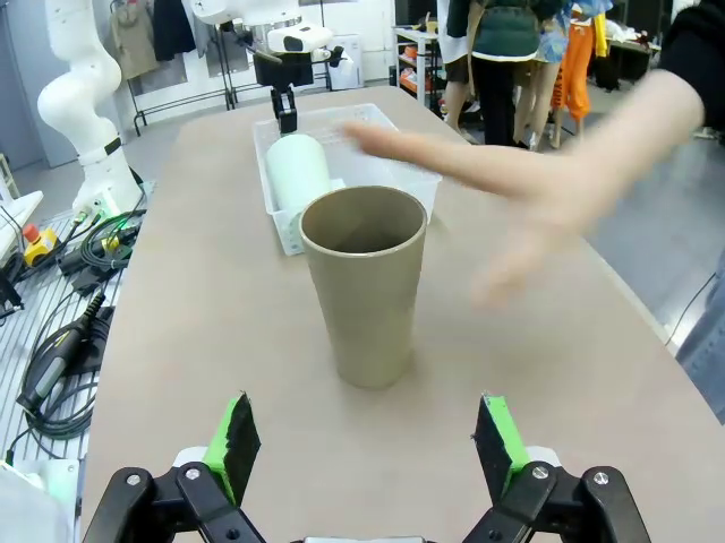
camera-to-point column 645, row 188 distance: 2.24 m
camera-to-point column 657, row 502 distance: 0.24 m
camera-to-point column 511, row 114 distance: 2.00 m
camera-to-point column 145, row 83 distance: 3.28 m
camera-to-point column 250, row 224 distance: 0.56 m
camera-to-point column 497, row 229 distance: 0.52 m
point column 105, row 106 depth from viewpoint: 2.99 m
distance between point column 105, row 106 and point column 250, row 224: 3.62 m
